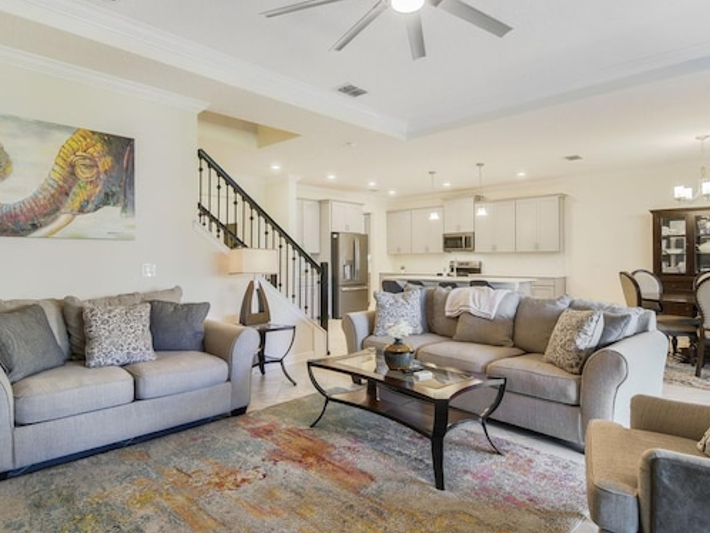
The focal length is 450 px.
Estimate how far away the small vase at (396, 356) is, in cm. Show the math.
Opposite edges: (398, 338), (398, 370)
Actual size ~ 21.9 cm
Apparent size = 370 - 338 = 32 px
Distance = focal length * actual size / apparent size = 450 * 21.9 / 32 = 308.0 cm
